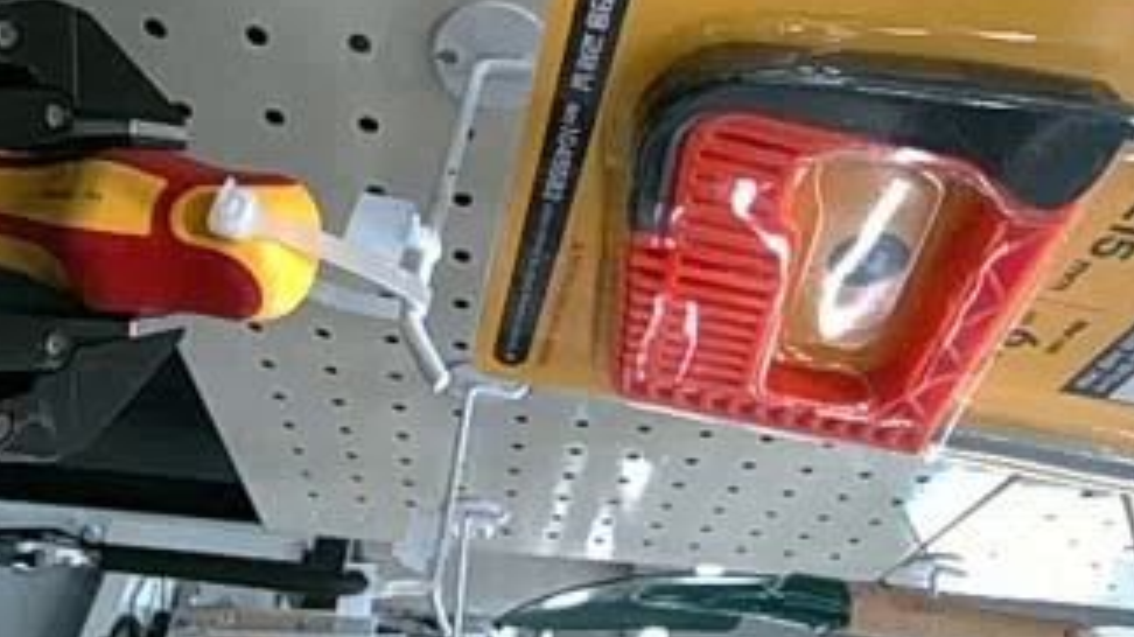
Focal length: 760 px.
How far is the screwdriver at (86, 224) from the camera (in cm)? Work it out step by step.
Real size ~ 2.4 cm
Edge pixels: (82, 301), (90, 158)
Size in the image = sqrt((90 - 82)**2 + (301 - 158)**2) = 143 px
Depth = focal length * real size / size in the image = 760 * 2.4 / 143 = 12.8 cm
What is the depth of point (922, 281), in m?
0.15
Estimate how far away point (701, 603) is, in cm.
26.6
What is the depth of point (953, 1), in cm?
11.3
